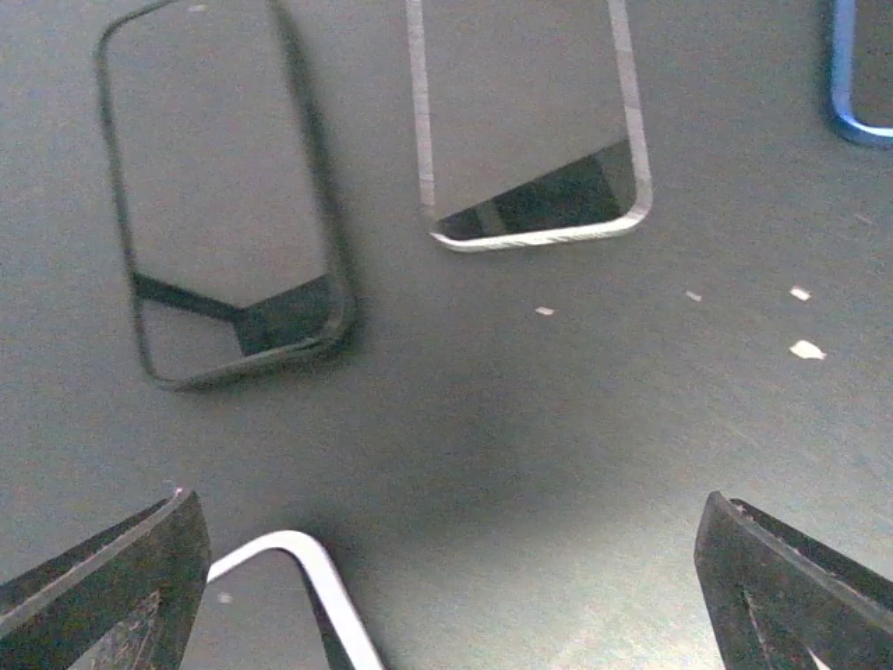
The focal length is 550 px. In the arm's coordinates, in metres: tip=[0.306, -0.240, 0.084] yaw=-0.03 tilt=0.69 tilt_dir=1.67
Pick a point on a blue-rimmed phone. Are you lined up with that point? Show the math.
Blue-rimmed phone: pixel (869, 27)
Where the gripper would land if lowered straight down: (479, 504)
Offset right in the image ~ 0.129 m
Offset up in the image ~ 0.151 m
Image right, in the arm's axes = (cos(yaw), sin(yaw)) = (cos(-0.03), sin(-0.03)) = (1.000, -0.030)
Image up, in the arm's axes = (-sin(yaw), cos(yaw)) = (0.030, 1.000)
Move = offset right * image right + offset up * image up = 0.129 * (1.000, -0.030) + 0.151 * (0.030, 1.000) = (0.134, 0.147) m
Goal = tip + move = (0.306, -0.240) + (0.134, 0.147) = (0.440, -0.093) m
Distance to move = sqrt(0.134**2 + 0.147**2) = 0.199 m
Lined up (within 0.02 m)? 0.199 >= 0.02, so no
